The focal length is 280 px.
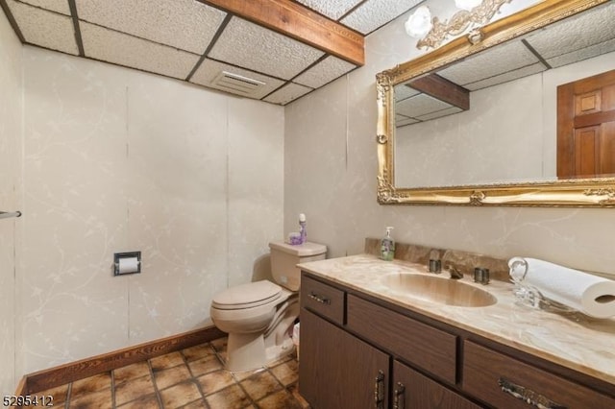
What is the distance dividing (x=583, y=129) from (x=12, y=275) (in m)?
2.60

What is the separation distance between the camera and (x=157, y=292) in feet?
6.53

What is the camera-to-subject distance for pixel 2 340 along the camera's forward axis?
4.22 ft

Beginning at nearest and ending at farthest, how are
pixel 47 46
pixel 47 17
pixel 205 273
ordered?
pixel 47 17 → pixel 47 46 → pixel 205 273

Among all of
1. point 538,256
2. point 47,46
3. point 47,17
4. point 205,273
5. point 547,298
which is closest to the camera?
point 547,298

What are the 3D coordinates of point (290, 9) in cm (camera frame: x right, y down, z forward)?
(-9, -100, 143)

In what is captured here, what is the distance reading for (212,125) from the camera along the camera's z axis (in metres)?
2.19

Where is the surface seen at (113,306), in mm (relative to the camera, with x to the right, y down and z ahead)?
(-1278, 676, 1841)

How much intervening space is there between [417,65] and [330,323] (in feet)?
4.40

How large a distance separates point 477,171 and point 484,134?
6.3 inches

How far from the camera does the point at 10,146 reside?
1381 millimetres

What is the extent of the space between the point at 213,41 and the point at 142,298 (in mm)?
1718

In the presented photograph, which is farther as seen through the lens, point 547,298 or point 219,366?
point 219,366

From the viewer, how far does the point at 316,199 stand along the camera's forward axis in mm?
2178

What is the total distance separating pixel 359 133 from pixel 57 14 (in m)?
1.66

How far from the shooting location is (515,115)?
1.13 metres

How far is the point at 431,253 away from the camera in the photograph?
1.38 metres

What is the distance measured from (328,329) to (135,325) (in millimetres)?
1465

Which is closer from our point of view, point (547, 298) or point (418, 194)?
point (547, 298)

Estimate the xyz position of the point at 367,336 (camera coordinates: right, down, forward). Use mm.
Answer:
(230, 505, 1065)

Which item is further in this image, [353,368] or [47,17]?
[47,17]

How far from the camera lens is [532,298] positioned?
892 millimetres

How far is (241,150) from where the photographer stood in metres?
2.33
